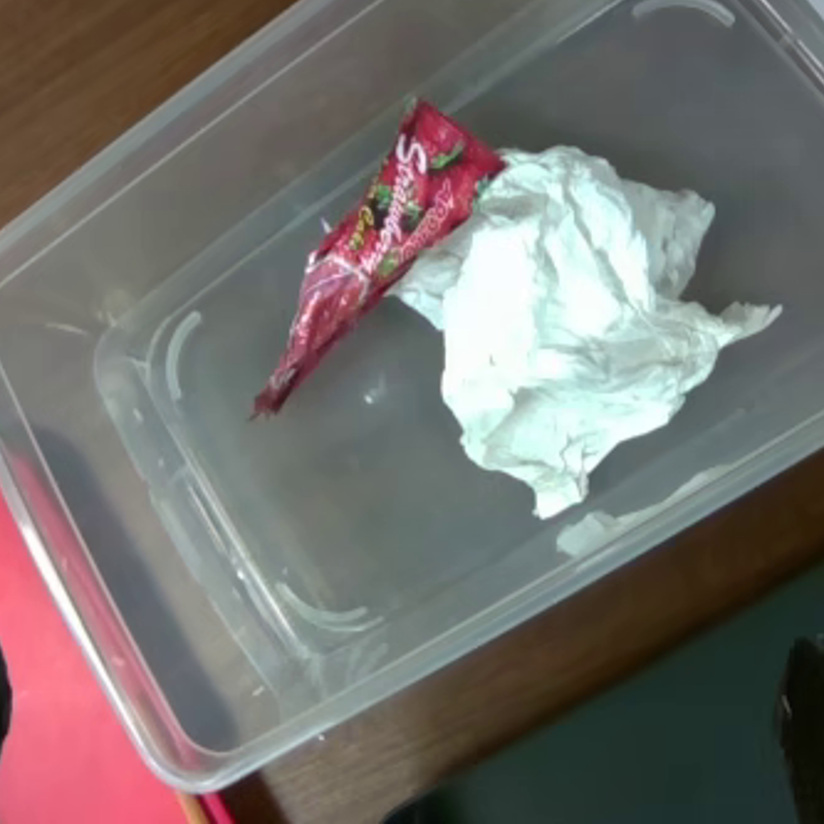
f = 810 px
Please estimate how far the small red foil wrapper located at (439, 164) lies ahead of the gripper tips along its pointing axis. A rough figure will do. 23 cm
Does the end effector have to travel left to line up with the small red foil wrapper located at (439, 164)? no
